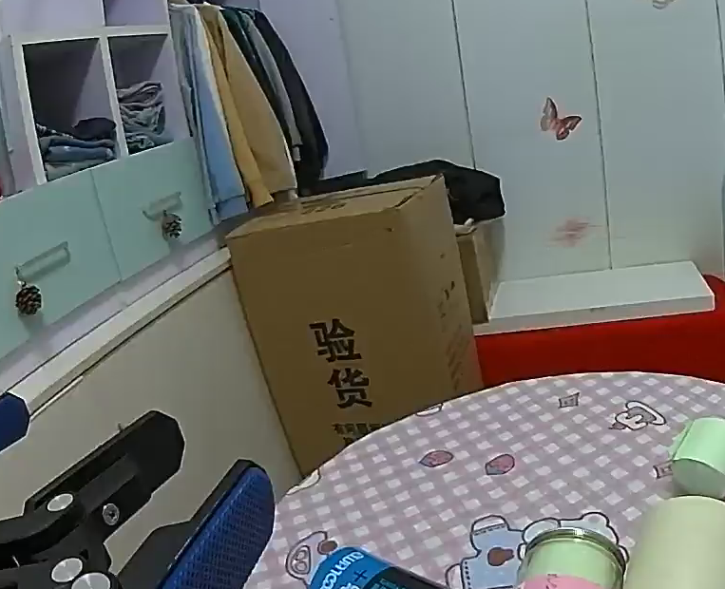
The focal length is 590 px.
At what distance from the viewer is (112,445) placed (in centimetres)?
13.9

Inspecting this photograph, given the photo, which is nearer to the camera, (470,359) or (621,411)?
(621,411)

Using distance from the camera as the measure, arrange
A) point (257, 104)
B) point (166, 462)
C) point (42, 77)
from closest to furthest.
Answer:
point (166, 462) → point (42, 77) → point (257, 104)

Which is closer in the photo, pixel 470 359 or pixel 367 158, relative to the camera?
pixel 470 359

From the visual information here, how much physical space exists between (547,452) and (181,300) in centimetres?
88.2

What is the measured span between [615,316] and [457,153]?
2.316 ft

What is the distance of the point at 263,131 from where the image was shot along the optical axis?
148.9 centimetres

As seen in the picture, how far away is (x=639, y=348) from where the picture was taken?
1.419 metres

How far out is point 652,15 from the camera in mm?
1438

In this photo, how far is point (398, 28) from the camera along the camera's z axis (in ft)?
5.596

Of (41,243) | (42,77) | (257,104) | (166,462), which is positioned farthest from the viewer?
(257,104)

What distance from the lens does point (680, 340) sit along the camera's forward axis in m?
1.375

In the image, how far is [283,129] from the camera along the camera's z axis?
1.618m

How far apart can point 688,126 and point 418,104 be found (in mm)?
840

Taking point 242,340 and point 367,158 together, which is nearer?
point 242,340

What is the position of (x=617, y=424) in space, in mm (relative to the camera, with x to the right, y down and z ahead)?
(245, 129, 525)

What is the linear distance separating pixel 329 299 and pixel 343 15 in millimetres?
1016

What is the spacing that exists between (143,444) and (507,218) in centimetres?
176.3

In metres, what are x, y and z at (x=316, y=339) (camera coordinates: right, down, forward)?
(-0.104, 0.100, 1.324)

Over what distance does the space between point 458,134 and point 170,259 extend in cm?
96.2

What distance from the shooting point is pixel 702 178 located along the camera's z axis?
1.556 m

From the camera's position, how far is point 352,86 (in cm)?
182.2

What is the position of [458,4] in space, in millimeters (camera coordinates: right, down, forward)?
(254, -886, 1622)
